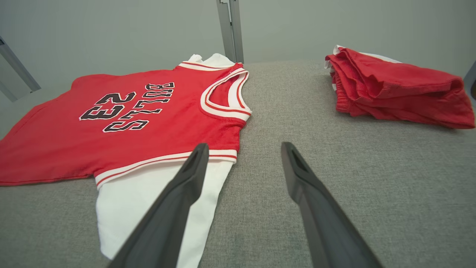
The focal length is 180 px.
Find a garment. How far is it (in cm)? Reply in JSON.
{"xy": [394, 90], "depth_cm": 19.5}
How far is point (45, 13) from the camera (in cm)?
59.0
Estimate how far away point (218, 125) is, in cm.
23.9
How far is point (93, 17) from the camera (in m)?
0.613
